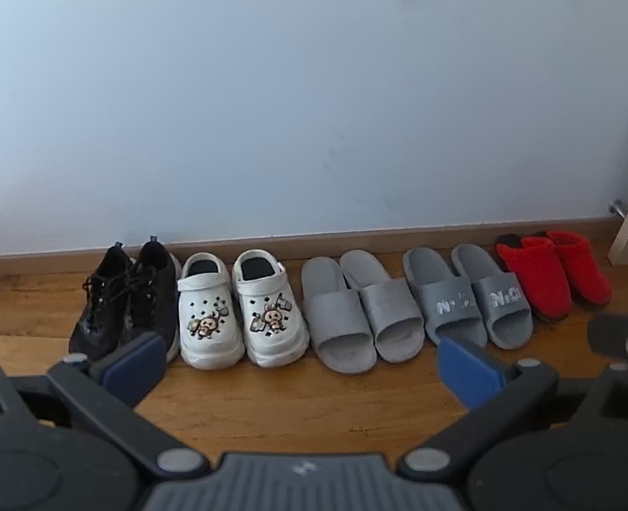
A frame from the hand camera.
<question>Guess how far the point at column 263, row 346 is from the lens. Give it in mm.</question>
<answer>Approx. 652 millimeters.</answer>
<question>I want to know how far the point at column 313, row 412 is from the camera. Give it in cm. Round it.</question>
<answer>Approx. 65 centimeters.</answer>
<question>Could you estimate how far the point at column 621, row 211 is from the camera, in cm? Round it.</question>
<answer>Approx. 86 centimeters.</answer>
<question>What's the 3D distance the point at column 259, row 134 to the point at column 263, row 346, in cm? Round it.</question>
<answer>Approx. 35 centimeters.</answer>
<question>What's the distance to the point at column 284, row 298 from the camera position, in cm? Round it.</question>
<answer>Approx. 71 centimeters.</answer>
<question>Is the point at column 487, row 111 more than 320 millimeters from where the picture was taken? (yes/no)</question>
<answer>Yes.</answer>
